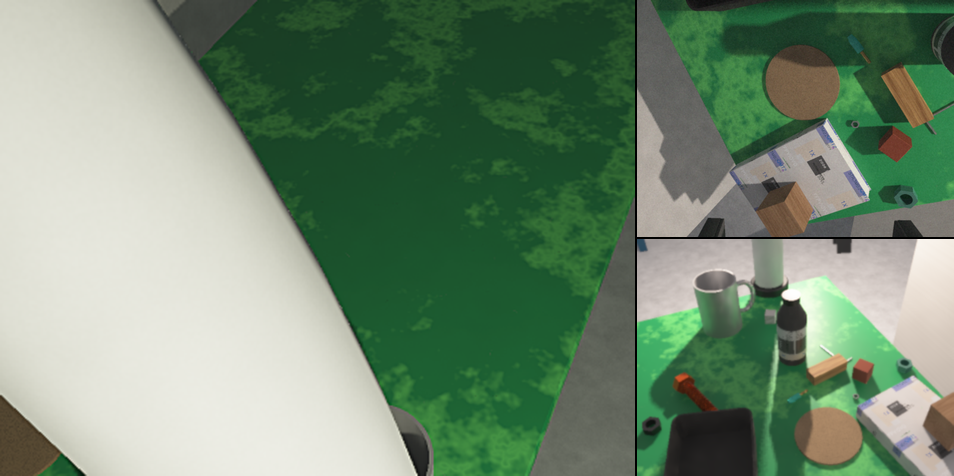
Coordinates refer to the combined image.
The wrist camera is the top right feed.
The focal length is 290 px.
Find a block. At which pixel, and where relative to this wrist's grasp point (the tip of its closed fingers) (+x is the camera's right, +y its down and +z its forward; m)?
(907, 95), offset (0.122, -0.079, 0.205)

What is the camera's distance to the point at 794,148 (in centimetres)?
39.8

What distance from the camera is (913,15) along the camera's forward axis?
0.326 meters

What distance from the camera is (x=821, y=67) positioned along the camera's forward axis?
37.3cm

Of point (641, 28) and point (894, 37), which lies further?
point (641, 28)

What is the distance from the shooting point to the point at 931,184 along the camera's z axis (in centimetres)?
38.4

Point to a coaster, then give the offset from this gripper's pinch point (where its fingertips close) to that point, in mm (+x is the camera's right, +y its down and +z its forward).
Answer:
(802, 82), offset (4, -101, 256)

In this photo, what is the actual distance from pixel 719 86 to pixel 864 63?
216 millimetres

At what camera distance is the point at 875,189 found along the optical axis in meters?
0.411

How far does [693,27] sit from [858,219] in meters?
0.752

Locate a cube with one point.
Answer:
(895,143)

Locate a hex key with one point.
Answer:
[949, 106]

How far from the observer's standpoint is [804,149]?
0.394 metres

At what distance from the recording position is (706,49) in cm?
42.0

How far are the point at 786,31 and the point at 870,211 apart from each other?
283 mm

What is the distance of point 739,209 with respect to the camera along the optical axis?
1359mm

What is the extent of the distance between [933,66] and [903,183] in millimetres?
160

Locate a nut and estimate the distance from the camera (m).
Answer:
(854, 125), 0.387 m

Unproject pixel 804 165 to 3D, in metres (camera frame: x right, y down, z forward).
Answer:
(0.013, 0.065, 0.402)

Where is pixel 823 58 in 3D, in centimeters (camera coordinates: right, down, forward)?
(3.6, -7.6, 36.8)

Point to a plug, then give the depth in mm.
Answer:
(858, 47), 346 mm
